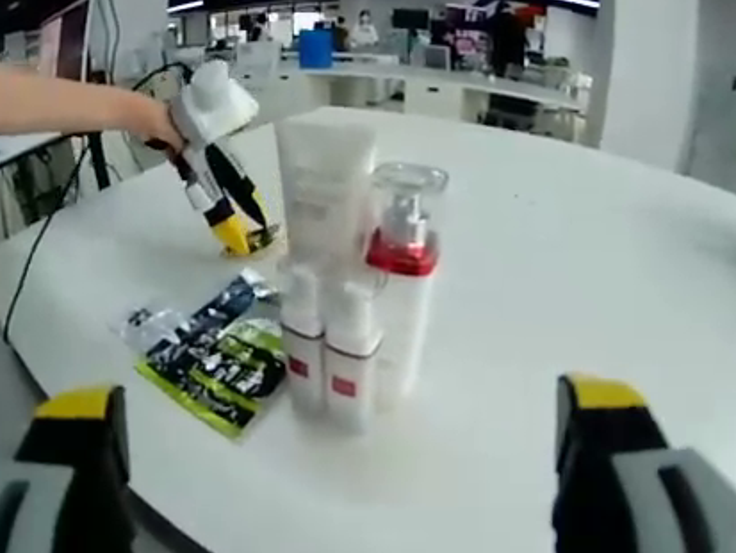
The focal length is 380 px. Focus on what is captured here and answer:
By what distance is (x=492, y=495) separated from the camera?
0.199 m

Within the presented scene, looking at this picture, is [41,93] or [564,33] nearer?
[41,93]

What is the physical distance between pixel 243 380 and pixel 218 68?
284mm

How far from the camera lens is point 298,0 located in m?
4.353

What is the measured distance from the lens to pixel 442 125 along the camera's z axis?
3.272 ft

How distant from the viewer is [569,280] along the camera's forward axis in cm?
38.8

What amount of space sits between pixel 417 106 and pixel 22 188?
2.387 meters

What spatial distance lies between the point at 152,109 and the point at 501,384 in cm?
41.1

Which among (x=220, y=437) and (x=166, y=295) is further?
(x=166, y=295)

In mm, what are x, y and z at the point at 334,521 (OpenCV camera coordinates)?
(-16, 145, 185)

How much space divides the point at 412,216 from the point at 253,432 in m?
0.175

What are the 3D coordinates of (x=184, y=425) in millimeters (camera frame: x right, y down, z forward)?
(-125, 110, 227)

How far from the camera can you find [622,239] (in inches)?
18.60

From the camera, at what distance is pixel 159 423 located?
22.4 cm

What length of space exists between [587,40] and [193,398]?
240.87 inches

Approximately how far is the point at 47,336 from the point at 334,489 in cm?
30.4

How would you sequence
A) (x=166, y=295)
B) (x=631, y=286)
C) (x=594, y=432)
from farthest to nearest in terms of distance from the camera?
(x=631, y=286)
(x=166, y=295)
(x=594, y=432)

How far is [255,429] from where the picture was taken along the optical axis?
234 mm

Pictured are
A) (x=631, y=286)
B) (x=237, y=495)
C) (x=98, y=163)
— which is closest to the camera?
(x=237, y=495)

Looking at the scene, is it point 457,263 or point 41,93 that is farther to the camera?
point 457,263

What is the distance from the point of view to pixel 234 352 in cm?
28.7

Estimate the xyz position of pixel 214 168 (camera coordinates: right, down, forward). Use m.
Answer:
(-0.179, -0.123, 0.398)

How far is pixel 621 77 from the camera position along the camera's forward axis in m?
1.841
